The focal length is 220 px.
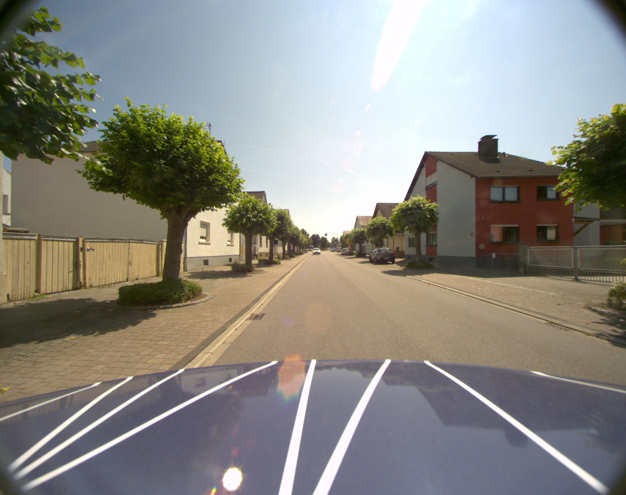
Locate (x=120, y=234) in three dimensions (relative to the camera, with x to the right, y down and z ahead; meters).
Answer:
(-10.91, -0.89, 12.40)

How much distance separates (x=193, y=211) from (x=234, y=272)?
25.9 feet

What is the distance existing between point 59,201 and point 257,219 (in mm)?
11113

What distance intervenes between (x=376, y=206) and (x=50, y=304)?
37151 millimetres

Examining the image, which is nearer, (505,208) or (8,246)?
(8,246)

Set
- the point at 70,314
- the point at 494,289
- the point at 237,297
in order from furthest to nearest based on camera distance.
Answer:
1. the point at 494,289
2. the point at 237,297
3. the point at 70,314

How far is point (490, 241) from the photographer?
14.7 meters

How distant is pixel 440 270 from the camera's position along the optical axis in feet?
48.1

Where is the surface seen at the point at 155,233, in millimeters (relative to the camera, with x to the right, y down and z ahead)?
(-8945, -916, 12369)

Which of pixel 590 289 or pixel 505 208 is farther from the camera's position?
pixel 505 208

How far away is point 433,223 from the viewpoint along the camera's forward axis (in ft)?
53.3

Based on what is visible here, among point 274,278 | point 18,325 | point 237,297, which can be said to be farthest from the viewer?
point 274,278

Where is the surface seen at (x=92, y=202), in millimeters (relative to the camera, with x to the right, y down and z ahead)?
(-12491, -2650, 12394)

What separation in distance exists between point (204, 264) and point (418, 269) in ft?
47.7

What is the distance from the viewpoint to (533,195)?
48.0ft

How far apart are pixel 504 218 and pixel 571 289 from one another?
8321mm

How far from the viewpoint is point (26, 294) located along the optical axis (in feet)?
18.8

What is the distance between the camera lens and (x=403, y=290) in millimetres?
8501

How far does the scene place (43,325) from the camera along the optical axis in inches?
176

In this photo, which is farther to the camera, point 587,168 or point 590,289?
point 590,289

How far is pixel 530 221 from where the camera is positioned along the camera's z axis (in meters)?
14.6

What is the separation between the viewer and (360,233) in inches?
1429

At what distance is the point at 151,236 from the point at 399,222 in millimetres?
15564
